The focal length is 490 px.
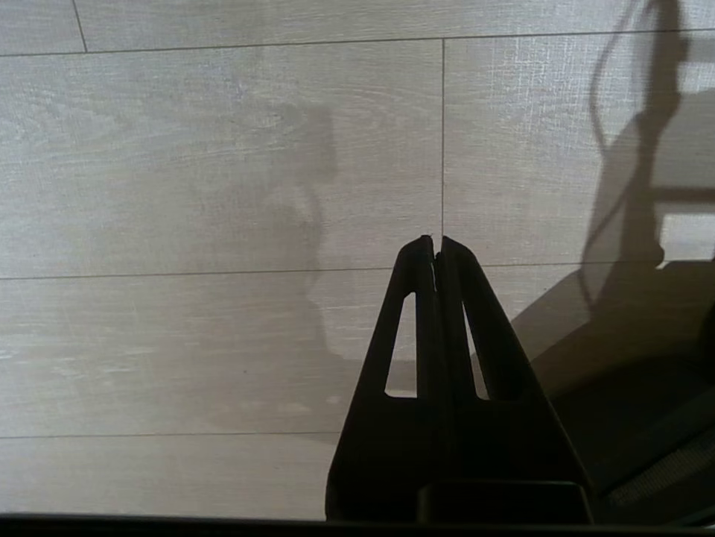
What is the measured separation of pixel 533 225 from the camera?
432mm

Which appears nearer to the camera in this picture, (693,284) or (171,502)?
(693,284)

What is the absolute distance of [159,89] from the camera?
41.4 cm

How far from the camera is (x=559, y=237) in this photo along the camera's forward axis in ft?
1.427

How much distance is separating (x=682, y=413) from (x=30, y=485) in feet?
2.315

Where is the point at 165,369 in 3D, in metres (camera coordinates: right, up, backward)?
(-0.202, -0.107, -0.528)

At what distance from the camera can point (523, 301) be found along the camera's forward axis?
46.3 centimetres

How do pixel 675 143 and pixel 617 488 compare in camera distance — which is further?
pixel 675 143

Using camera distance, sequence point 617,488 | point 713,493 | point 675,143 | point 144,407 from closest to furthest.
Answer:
point 713,493 → point 617,488 → point 675,143 → point 144,407

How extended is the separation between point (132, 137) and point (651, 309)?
0.506m

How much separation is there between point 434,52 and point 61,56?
0.302 metres

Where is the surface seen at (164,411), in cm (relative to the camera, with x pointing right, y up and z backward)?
(-21.3, -15.8, -55.1)

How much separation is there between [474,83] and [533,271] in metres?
0.180

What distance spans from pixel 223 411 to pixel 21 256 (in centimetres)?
25.0

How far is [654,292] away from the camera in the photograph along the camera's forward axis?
448 mm

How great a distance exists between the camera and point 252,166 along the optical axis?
433 mm

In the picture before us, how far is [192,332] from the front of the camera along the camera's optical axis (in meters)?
0.506

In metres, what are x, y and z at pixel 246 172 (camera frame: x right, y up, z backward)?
(-0.096, 0.084, -0.435)

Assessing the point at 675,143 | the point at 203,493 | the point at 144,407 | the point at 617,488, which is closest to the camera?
the point at 617,488

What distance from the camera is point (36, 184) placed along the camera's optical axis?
1.498 feet

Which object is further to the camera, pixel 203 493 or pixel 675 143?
pixel 203 493

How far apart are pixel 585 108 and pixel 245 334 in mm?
379

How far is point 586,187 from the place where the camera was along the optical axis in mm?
415
